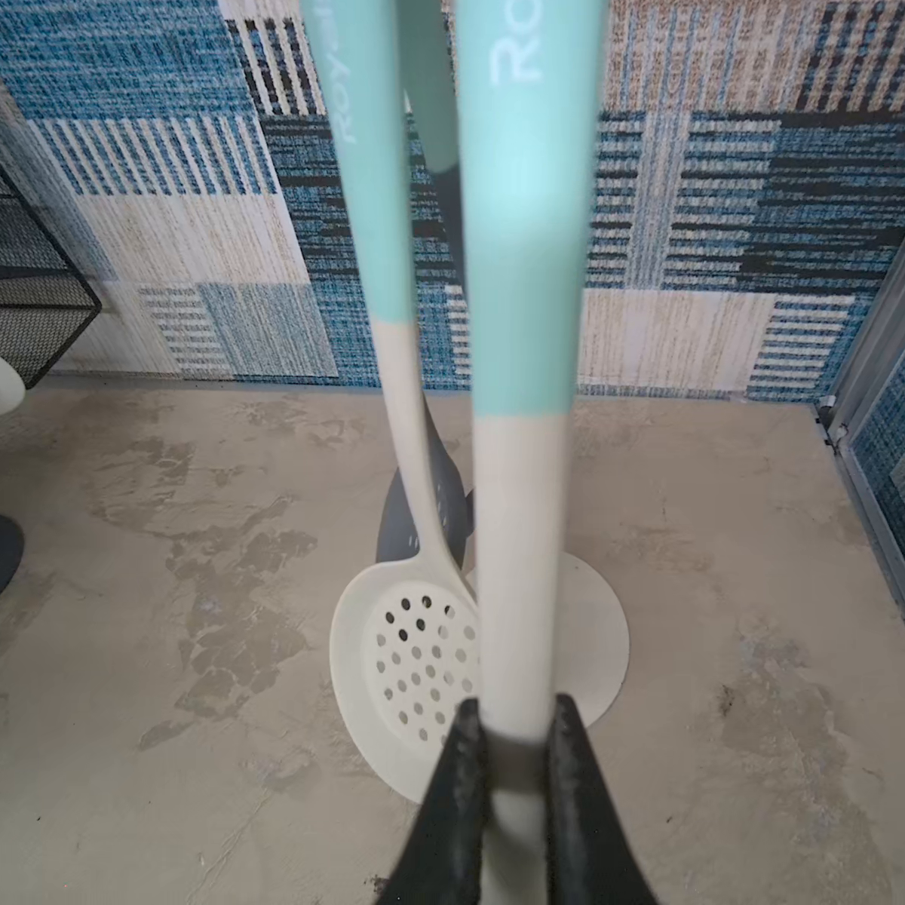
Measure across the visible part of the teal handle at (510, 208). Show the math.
Real span ≈ 1.6 cm
Edge pixels: (464, 208), (592, 208)
Apparent span = 592 − 464 = 128 px
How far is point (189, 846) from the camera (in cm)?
30.9
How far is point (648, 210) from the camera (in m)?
0.451
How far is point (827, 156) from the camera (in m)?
0.407
